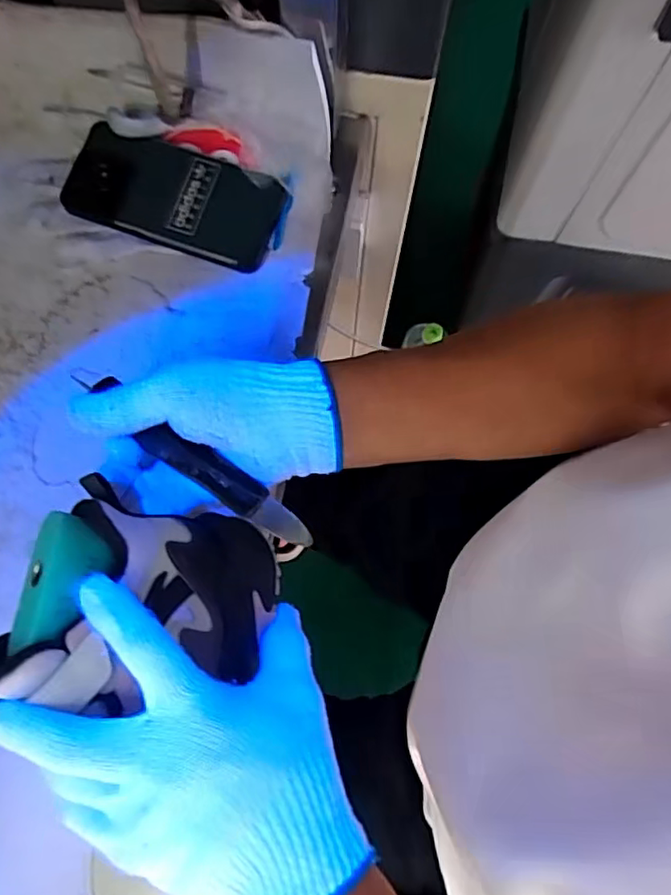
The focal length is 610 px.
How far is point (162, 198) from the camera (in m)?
0.47
